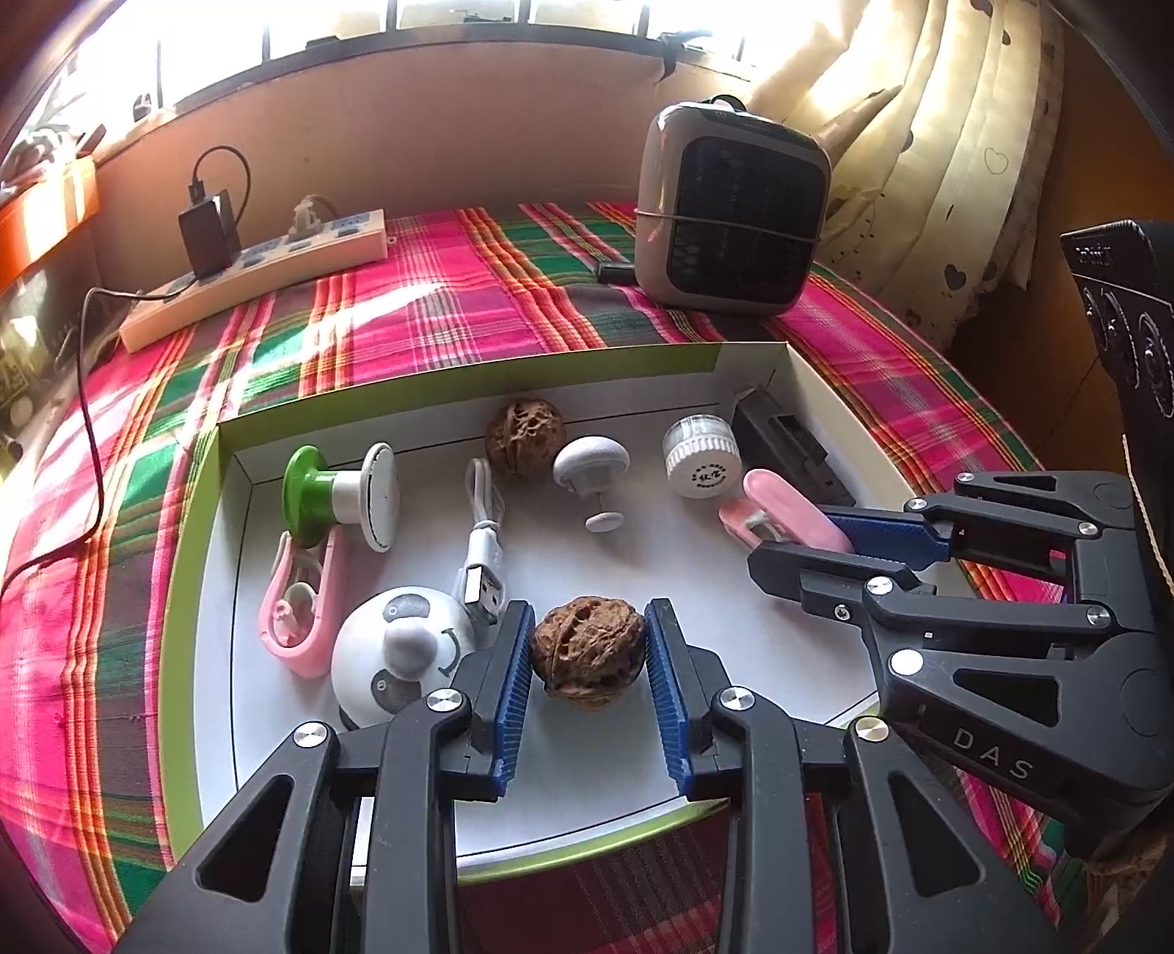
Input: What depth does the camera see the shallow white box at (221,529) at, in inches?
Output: 4.7 in
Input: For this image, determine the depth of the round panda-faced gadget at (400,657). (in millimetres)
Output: 96 mm
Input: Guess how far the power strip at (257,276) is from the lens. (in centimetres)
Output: 24.4 cm
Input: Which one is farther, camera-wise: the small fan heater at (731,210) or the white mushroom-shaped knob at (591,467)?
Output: The small fan heater
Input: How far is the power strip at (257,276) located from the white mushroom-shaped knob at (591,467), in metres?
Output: 0.312 m
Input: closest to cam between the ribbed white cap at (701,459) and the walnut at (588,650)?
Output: The walnut
